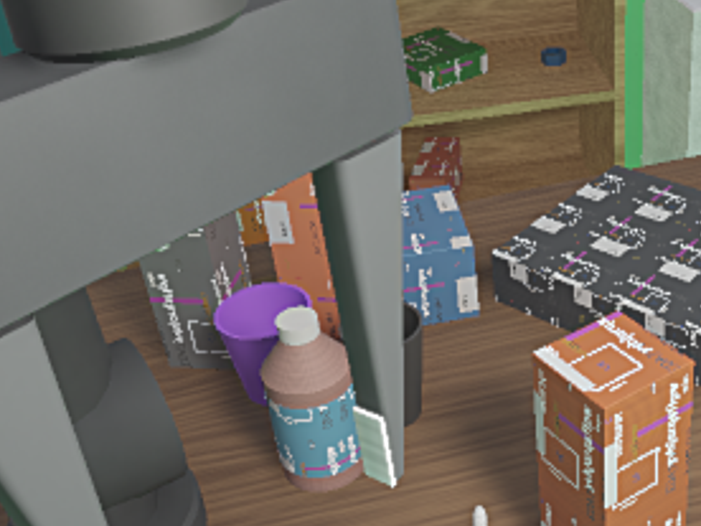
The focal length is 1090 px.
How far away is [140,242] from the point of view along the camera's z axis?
0.840ft

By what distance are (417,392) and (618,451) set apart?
27.0 cm

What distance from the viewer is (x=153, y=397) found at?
0.746 m

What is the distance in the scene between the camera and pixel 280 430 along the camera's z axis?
82.5cm

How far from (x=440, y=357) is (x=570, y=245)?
0.521 ft

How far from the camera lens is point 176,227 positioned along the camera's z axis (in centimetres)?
26.2

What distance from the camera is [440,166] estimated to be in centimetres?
196.9

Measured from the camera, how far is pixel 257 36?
0.877 ft

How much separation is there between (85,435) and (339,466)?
0.655ft

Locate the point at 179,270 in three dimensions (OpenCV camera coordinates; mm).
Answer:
(-144, 7, 943)

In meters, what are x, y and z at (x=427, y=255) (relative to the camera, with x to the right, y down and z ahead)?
(0.069, -0.007, 0.969)

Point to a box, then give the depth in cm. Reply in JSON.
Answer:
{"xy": [613, 456], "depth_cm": 63.4}

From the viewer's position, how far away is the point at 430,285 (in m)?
0.986

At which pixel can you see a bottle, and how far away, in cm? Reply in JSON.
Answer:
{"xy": [311, 405], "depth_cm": 79.9}

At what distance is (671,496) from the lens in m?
0.685
